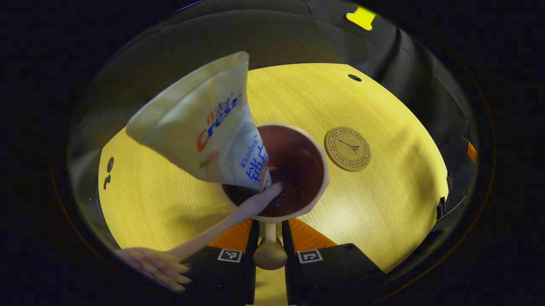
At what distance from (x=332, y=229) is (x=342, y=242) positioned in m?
0.031

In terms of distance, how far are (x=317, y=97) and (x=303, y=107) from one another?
5.6cm

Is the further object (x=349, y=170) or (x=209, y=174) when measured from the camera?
(x=349, y=170)

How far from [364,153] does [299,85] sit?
227 mm

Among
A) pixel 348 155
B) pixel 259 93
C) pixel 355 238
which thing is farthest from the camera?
pixel 259 93

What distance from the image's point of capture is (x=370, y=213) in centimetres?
15.1

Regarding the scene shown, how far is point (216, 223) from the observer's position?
146 mm

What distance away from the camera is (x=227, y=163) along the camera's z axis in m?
0.073

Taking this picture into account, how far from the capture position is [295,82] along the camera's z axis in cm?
28.5

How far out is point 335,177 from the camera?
0.594ft

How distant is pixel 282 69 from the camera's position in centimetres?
31.8

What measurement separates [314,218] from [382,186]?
5.43 inches

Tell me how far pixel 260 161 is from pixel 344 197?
0.484ft

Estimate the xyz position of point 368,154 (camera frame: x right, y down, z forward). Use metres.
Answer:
(0.170, -0.003, 0.198)

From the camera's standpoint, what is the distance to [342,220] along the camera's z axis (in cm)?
15.0

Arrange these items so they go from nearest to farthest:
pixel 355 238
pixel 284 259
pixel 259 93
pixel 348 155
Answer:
pixel 284 259 < pixel 355 238 < pixel 348 155 < pixel 259 93

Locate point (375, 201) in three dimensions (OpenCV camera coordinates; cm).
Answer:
(16.8, 8.3, 16.1)

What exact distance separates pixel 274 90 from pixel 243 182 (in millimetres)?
256

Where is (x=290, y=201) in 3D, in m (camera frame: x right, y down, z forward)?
(0.022, 0.061, 0.152)

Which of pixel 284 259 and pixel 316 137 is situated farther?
pixel 316 137

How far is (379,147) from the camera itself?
0.676 ft

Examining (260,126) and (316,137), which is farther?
(316,137)

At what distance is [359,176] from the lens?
0.594 feet
